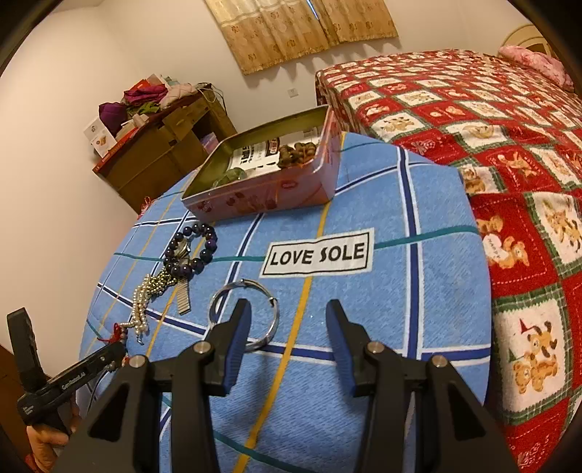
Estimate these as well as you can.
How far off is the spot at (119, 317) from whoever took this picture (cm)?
25.2 centimeters.

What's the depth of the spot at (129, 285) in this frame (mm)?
286 millimeters.

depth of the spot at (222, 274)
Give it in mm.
214 millimeters.

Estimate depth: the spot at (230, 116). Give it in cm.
189.7 centimeters.

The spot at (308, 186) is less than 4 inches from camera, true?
No.

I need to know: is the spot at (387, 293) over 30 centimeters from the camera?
No.

